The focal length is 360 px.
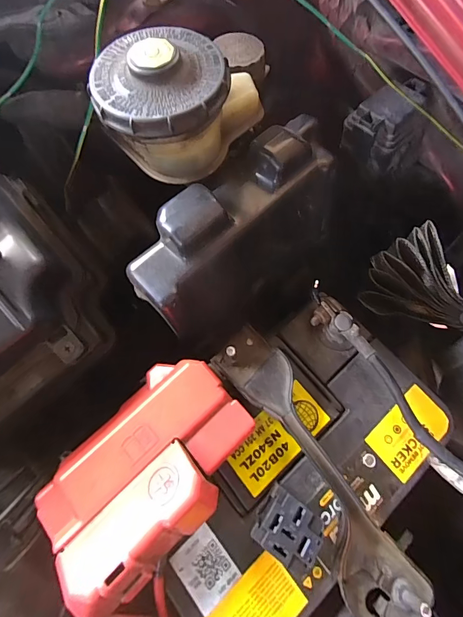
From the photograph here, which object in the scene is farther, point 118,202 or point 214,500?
point 118,202

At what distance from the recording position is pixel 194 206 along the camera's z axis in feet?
0.62

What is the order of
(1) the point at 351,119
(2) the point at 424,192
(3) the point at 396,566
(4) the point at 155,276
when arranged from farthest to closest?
1. (2) the point at 424,192
2. (1) the point at 351,119
3. (3) the point at 396,566
4. (4) the point at 155,276

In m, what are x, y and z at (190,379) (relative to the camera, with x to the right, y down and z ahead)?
(-0.022, 0.037, 0.223)

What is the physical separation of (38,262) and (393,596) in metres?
0.26

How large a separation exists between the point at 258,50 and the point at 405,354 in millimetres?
284

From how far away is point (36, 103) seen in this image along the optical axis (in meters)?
0.22

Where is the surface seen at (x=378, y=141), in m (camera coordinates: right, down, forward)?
(0.127, -0.145, 0.280)

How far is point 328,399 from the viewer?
0.25m

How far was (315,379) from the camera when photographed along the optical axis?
250 millimetres

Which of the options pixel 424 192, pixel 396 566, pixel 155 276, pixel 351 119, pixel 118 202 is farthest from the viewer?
pixel 424 192

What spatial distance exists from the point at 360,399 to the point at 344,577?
0.09m

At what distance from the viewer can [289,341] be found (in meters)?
0.26

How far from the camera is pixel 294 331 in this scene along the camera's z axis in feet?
0.85

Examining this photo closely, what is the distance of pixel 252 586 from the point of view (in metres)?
0.22

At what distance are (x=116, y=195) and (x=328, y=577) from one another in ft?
0.87

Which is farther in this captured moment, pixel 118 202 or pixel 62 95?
pixel 118 202

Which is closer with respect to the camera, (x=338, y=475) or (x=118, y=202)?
(x=338, y=475)

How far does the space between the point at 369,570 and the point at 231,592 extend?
0.07 metres

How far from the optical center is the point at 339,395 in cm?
24.7

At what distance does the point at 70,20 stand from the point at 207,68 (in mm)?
141

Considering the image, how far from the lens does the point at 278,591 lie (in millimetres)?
220

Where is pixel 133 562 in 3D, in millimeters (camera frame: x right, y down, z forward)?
(-43, 112, 193)
